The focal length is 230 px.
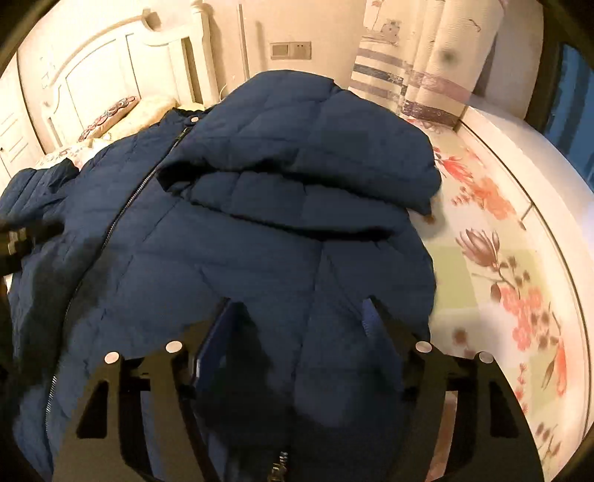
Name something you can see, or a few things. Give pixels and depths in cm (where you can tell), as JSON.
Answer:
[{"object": "striped curtain", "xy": [427, 55]}, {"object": "floral bedsheet", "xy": [501, 241]}, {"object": "navy quilted jacket", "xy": [260, 241], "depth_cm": 15.0}, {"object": "white headboard", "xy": [92, 74]}]

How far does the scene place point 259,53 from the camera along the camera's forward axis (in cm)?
72.8

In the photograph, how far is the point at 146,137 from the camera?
28.8 cm

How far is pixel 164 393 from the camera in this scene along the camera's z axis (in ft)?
0.159

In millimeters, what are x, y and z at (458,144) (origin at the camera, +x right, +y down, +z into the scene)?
(267, -168, 282)

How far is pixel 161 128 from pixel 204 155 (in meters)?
0.245

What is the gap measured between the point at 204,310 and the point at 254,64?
3.538 feet

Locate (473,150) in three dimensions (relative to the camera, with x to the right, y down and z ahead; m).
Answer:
(0.293, -0.159, 0.272)

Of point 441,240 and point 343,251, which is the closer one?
point 343,251

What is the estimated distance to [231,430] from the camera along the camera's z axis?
84 mm

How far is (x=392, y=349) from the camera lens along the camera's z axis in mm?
73

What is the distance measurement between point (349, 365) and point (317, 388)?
20 millimetres

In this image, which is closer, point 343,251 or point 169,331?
point 169,331

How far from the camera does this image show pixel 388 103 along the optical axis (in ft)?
1.911

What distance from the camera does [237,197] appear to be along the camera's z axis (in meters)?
0.161

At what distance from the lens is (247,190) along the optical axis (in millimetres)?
162

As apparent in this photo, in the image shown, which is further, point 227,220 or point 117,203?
point 117,203

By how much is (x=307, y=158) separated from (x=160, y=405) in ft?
0.494
